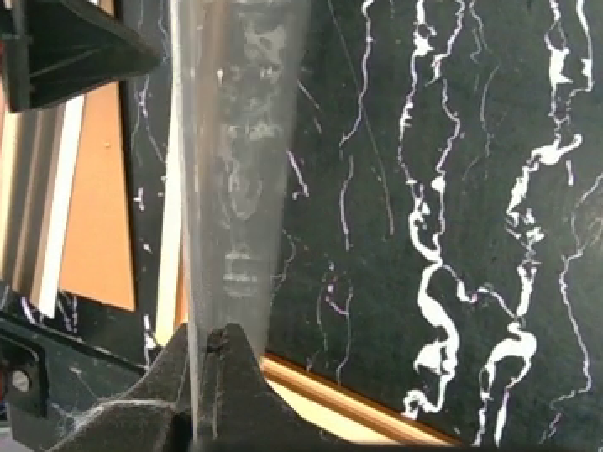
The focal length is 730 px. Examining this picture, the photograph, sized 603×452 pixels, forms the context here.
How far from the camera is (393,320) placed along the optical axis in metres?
0.414

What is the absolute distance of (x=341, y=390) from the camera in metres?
0.441

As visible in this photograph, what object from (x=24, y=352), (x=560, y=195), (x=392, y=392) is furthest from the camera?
(x=24, y=352)

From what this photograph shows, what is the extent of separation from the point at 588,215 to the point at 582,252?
0.018m

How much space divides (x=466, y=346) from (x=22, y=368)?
411mm

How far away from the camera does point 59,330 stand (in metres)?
0.582

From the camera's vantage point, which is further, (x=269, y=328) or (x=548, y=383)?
(x=269, y=328)

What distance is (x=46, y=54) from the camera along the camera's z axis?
0.347m

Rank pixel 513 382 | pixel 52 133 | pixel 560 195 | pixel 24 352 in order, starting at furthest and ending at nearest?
pixel 24 352 → pixel 52 133 → pixel 513 382 → pixel 560 195

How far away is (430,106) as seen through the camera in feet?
1.223

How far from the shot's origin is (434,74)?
1.208ft

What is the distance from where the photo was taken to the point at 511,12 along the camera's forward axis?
34.2 cm

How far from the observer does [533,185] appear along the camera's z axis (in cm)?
35.5

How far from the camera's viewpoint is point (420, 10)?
0.364 metres

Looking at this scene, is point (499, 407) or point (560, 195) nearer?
point (560, 195)

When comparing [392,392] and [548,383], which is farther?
[392,392]

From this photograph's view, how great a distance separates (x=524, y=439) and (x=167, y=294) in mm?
245

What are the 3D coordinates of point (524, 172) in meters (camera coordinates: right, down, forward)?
(0.105, -0.025, 0.356)

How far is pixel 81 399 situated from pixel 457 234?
1.193 ft

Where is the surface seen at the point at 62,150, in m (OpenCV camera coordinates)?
(-0.174, -0.055, 0.520)

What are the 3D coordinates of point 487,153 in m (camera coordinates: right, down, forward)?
(0.090, -0.035, 0.363)

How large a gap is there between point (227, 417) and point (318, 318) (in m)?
0.351

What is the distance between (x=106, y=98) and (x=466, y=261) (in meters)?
0.259
